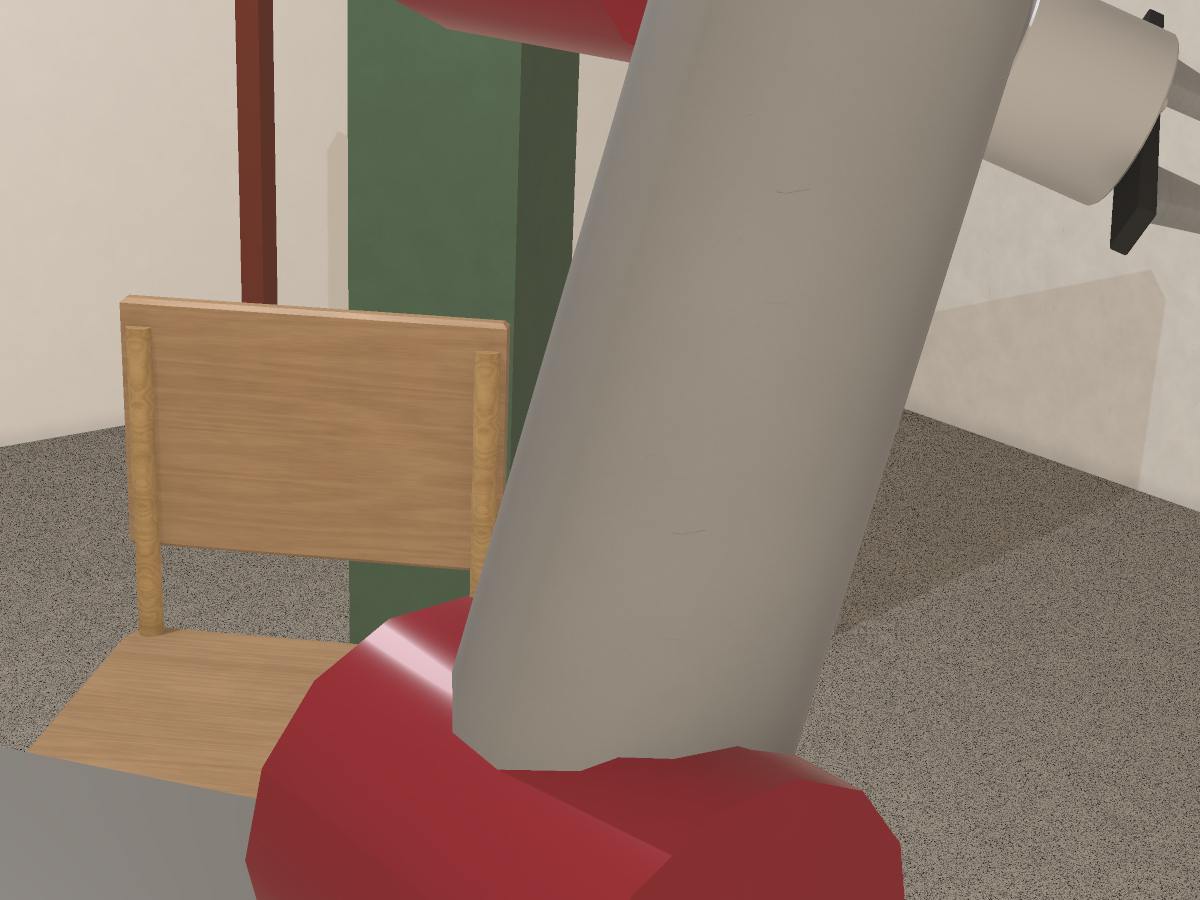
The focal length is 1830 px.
Which is nearer to the camera, would you say: the surface at column 862, row 222 or the surface at column 1127, row 787?
The surface at column 862, row 222.
From this vantage point, how far off is the surface at column 714, row 661?
Roughly 1.3 ft.
Checking: how far is the surface at column 460, row 605 from my camera right now?
Roughly 1.5 ft.
camera to the surface at column 552, row 303 distance pls
Roughly 9.8 ft.
how far is it the surface at column 460, row 605 to the surface at column 714, row 661
Roughly 0.3 ft.
Quick one: depth of the surface at column 890, row 673?
Roughly 10.2 ft.
